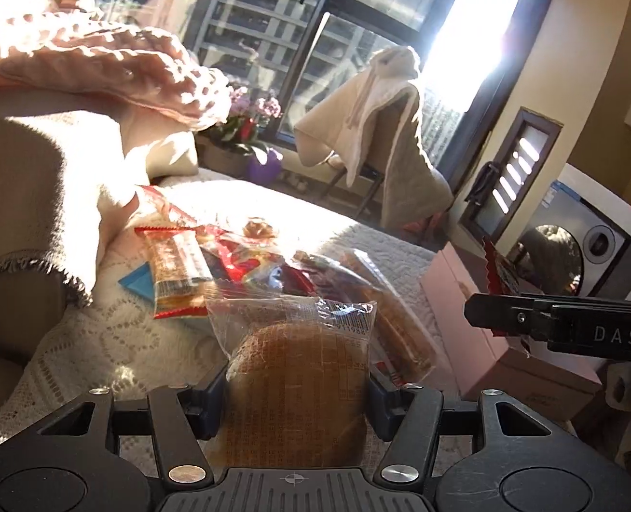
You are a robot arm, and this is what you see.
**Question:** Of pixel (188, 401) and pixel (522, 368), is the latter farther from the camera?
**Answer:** Yes

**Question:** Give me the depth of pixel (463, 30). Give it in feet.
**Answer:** Depth: 6.4 ft.

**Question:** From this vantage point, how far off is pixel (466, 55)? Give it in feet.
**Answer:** The depth is 6.8 ft.

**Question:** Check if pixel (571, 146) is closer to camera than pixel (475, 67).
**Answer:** Yes

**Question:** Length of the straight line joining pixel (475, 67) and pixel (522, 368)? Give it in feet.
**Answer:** Straight line: 8.4 ft.

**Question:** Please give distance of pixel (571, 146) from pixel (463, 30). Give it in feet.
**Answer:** They're about 3.5 ft apart.

